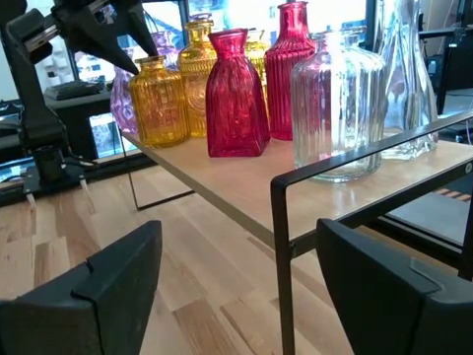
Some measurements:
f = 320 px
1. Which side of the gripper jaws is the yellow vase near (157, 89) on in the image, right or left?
left
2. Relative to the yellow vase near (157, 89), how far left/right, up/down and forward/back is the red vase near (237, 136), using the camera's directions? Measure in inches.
right 3.3 inches, down 2.3 inches, back 1.9 inches
